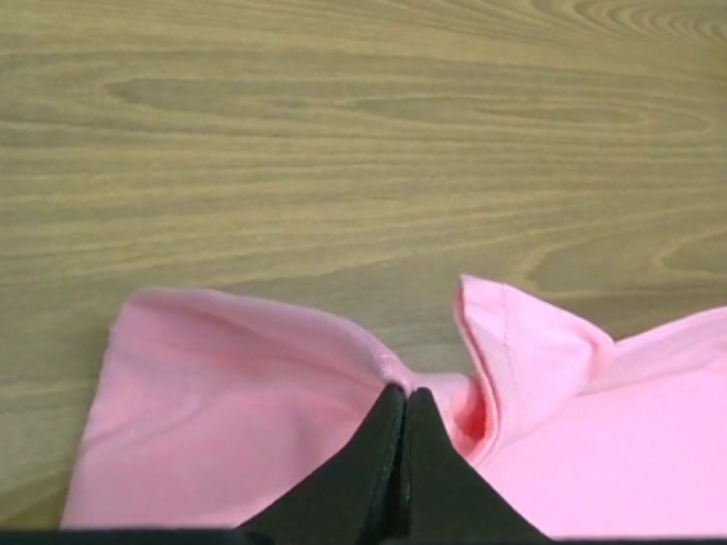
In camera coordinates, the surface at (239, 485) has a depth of 0.282m.
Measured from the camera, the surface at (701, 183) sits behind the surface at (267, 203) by 0.143m.
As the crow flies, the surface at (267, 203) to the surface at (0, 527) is 0.164m.
